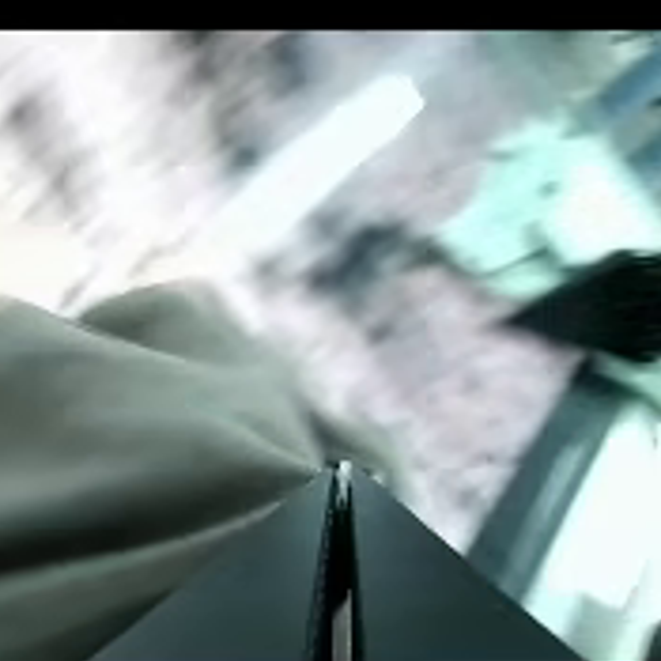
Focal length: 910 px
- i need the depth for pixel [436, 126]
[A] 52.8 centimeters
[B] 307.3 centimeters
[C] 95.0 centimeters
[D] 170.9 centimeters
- C
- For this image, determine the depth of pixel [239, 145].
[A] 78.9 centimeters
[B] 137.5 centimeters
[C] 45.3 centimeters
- A
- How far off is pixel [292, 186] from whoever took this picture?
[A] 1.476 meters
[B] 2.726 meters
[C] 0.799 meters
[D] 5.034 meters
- C
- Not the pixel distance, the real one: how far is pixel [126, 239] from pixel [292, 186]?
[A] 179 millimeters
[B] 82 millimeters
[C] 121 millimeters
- A
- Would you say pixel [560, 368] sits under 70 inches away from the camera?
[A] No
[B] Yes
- B
